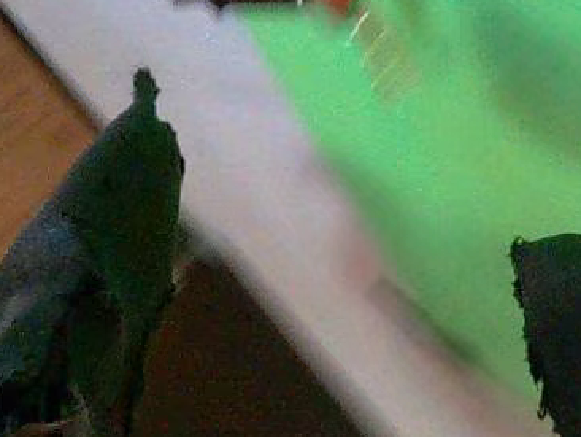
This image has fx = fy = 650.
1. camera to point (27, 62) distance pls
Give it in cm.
The depth is 54.8 cm.
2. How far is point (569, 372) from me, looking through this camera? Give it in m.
It's about 0.083 m away.
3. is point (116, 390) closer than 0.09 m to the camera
Yes.
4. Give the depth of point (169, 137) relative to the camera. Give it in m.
Close to 0.091 m.
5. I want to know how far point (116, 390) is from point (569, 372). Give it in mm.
They're about 56 mm apart.
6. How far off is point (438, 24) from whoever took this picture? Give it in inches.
Its depth is about 6.3 in.
